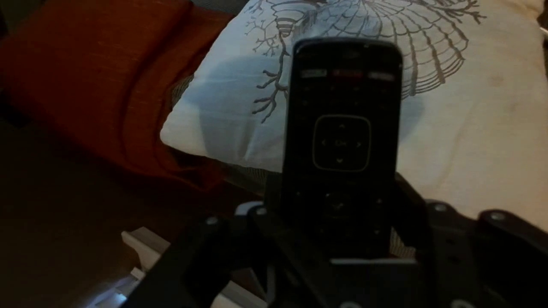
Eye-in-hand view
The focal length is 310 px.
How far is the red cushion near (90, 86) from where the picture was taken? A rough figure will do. Somewhere near 22 in.
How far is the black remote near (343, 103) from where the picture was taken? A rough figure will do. Somewhere near 6 in.
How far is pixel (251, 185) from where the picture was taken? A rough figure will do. Somewhere near 25 in.
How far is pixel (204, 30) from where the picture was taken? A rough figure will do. Somewhere near 24 in.
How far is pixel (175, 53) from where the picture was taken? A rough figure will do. Somewhere near 22 in.
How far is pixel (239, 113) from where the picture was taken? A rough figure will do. Somewhere near 14 in.
